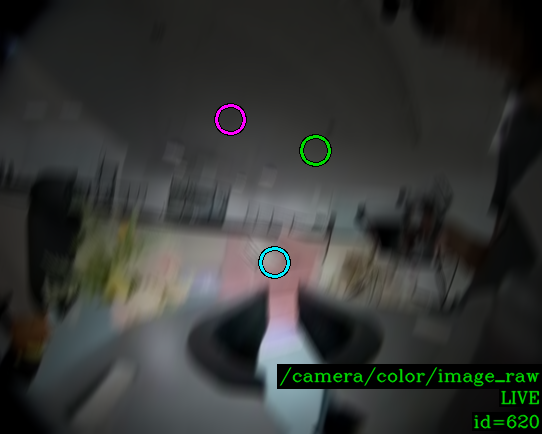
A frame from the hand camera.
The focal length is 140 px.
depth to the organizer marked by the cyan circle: 44 centimetres
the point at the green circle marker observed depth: 430 centimetres
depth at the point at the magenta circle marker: 331 centimetres
